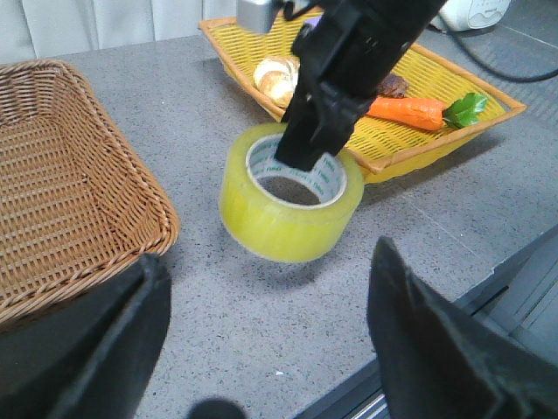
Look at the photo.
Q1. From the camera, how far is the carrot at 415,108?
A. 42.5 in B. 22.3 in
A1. B

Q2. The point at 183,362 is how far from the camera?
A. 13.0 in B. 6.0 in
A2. A

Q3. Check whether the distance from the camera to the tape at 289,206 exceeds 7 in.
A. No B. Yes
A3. B

